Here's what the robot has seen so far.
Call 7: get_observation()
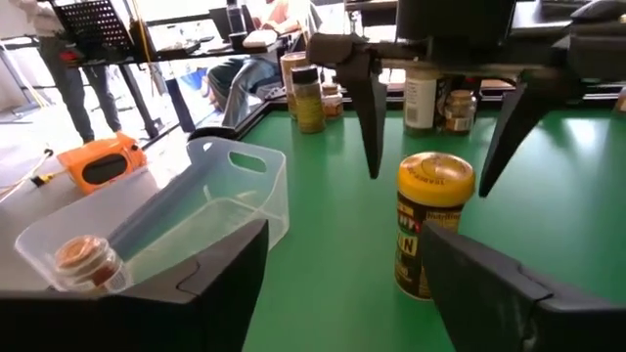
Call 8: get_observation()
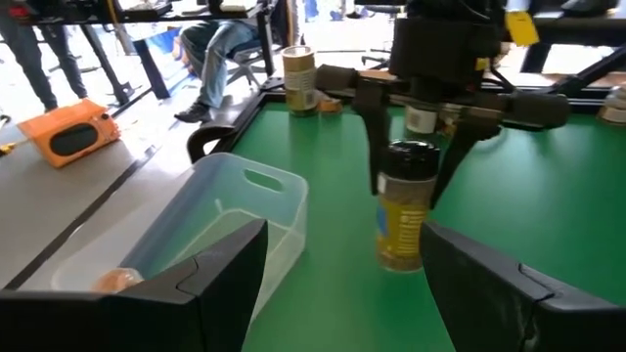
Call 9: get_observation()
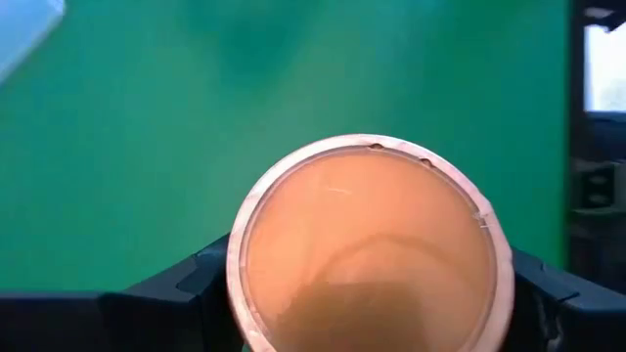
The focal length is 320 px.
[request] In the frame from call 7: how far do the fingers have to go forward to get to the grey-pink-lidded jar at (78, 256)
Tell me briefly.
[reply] The grey-pink-lidded jar at (78, 256): 11.5 centimeters.
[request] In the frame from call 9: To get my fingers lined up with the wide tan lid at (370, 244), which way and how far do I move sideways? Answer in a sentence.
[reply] My estimate is 0.4 centimeters to the right.
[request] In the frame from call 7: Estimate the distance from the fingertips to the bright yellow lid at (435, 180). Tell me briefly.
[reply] 10.8 centimeters in a straight line.
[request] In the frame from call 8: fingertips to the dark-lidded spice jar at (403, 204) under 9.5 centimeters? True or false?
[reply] false
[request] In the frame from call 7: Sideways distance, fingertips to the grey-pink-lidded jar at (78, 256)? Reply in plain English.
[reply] Roughly 19.8 centimeters to the left for the grey-pink-lidded jar at (78, 256).
